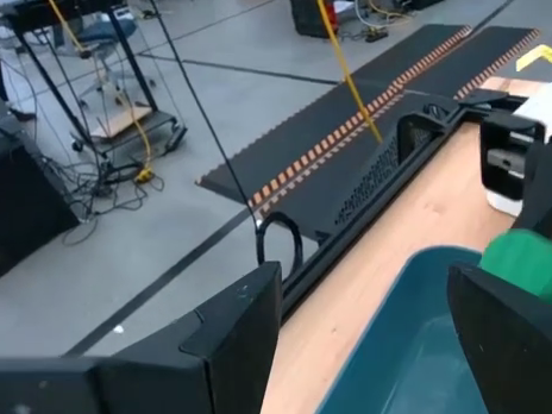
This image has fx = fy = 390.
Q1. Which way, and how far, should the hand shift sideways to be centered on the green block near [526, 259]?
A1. 6.7cm right

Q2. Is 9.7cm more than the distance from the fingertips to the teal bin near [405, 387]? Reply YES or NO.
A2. NO

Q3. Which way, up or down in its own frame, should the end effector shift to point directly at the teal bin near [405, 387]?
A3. down

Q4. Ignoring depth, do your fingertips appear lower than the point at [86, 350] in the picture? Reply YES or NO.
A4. NO

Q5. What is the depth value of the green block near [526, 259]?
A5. ~15.3cm

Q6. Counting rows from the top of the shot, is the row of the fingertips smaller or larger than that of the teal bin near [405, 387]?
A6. smaller

